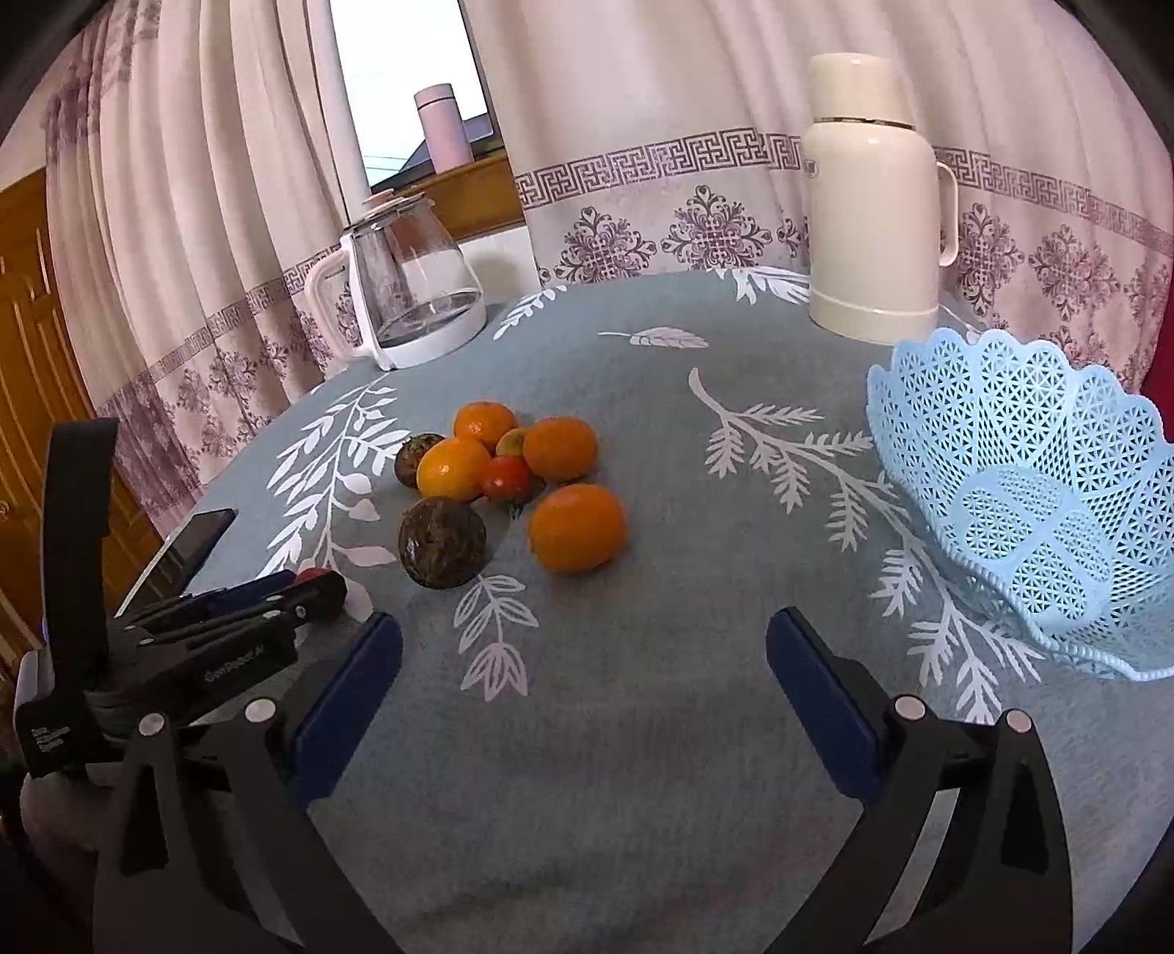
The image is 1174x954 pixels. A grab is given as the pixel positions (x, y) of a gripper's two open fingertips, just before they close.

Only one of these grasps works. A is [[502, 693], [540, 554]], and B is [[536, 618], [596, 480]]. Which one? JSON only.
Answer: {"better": "B", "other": "finger_hits_object"}

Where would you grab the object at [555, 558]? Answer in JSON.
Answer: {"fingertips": [[506, 578], [650, 506]]}

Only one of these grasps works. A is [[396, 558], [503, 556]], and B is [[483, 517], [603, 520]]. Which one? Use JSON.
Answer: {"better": "A", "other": "finger_hits_object"}

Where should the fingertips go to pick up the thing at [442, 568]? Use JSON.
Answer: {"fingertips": [[395, 541], [517, 559]]}

